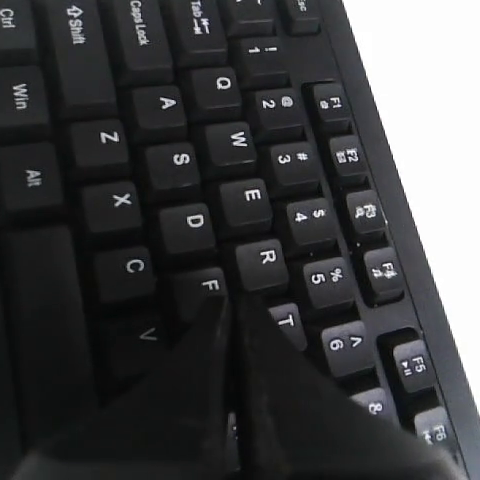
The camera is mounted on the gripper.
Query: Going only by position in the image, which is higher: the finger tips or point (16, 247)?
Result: point (16, 247)
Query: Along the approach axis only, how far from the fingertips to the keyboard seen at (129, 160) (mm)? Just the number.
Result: 38
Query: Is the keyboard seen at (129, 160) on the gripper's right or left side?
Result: left
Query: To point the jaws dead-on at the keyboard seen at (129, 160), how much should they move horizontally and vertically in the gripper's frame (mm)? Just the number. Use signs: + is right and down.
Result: -29, -40
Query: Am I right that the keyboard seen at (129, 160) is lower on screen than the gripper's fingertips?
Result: no
